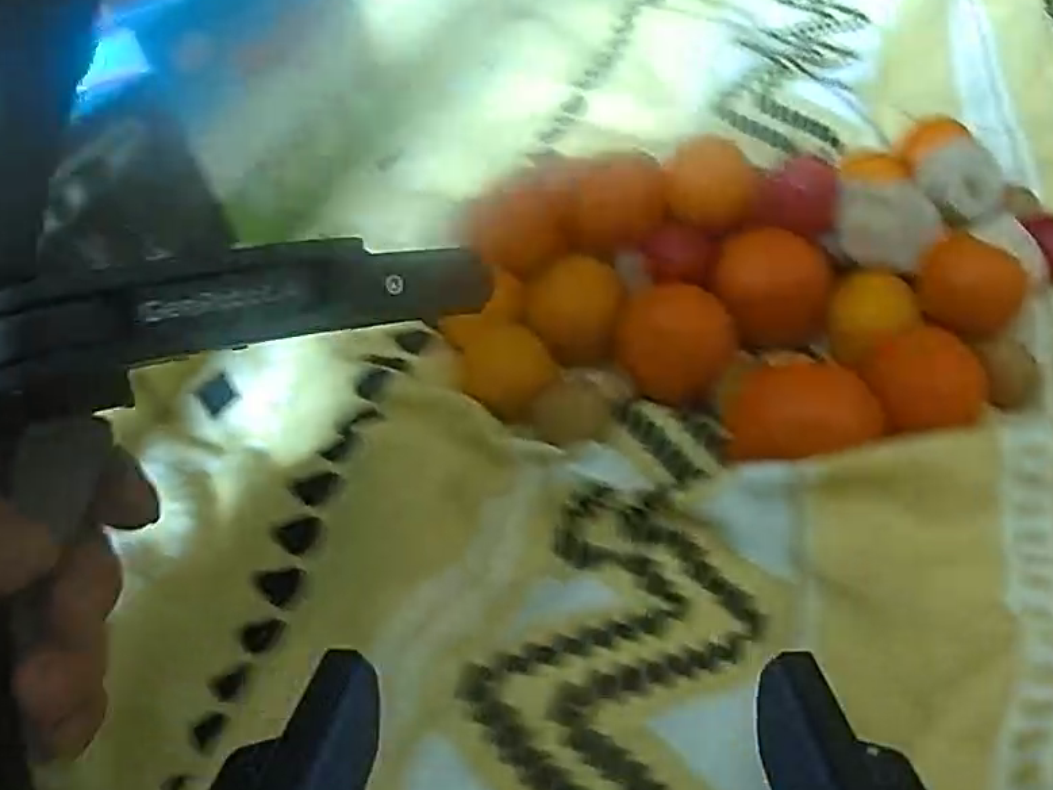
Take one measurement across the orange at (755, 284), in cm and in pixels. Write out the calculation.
True size ≈ 4.2 cm
Endpoints: (713, 274), (827, 302)
Size in the image = sqrt((827 - 713)^2 + (302 - 274)^2) = 117 px
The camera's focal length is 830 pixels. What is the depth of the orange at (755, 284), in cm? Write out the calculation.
Distance from the camera = focal length * true size / size in the image = 830 * 4.2 / 117 = 29.8 cm
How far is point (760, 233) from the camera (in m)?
0.28
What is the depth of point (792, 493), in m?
0.23
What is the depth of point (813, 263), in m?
0.28
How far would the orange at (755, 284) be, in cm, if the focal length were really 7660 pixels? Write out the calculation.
Distance from the camera = focal length * true size / size in the image = 7660 * 4.2 / 117 = 275.0 cm
